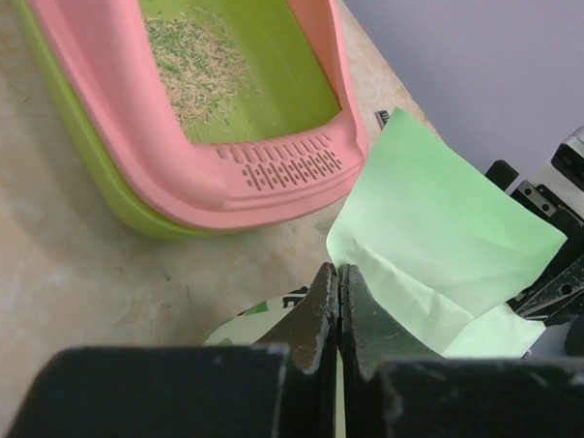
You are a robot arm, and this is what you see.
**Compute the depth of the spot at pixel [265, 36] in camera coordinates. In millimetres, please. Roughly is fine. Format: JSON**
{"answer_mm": 525}

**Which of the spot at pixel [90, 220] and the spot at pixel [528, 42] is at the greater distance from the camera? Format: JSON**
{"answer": "spot at pixel [528, 42]"}

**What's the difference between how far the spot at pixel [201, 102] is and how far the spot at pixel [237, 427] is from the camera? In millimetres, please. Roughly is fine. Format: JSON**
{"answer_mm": 431}

